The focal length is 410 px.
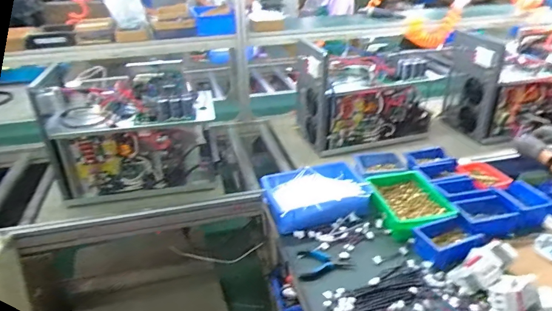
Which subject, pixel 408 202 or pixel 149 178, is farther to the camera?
pixel 149 178

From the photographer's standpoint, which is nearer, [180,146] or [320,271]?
[320,271]

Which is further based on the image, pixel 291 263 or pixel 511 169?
pixel 511 169

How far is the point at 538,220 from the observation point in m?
1.147

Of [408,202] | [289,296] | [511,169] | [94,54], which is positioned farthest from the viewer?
[94,54]

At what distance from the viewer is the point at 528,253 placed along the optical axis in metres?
1.095

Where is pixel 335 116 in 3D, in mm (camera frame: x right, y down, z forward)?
(234, -156, 1615)

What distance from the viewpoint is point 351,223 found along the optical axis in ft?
3.958

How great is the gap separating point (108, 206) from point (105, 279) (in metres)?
0.788

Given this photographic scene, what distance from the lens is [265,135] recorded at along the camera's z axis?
2190 millimetres

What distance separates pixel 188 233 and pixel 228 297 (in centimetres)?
39.0

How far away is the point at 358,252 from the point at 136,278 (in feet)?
4.218

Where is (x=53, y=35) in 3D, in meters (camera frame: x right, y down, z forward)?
(-0.942, -0.508, 1.723)

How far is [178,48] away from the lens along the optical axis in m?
2.026

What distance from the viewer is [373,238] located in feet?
3.817

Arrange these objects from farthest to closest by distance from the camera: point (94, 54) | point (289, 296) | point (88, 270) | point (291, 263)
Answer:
1. point (88, 270)
2. point (94, 54)
3. point (289, 296)
4. point (291, 263)

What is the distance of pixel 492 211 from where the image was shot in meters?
1.177

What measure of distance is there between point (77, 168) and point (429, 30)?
1.762m

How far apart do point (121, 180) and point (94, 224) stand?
6.83 inches

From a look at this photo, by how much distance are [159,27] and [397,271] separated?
4.743ft

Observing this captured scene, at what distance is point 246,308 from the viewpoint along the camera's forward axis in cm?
185.5

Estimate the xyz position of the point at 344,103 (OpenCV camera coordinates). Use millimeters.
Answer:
(270, -202, 1603)

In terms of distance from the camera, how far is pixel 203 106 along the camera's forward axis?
1.462m
